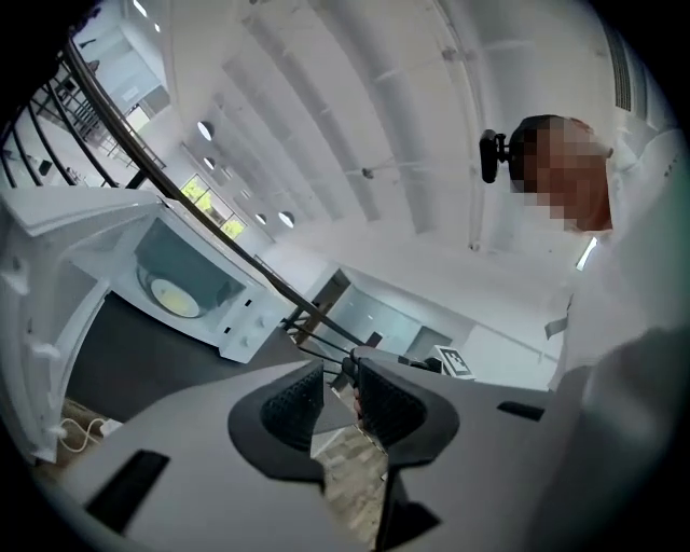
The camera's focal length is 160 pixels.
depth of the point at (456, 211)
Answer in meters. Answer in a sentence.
The distance between the lens and the point at (456, 211) is 2.33 m.
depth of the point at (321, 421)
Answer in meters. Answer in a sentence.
The distance between the lens and the point at (321, 421) is 0.47 m.
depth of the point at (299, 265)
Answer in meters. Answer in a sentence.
The distance between the lens and the point at (299, 265) is 5.28 m.
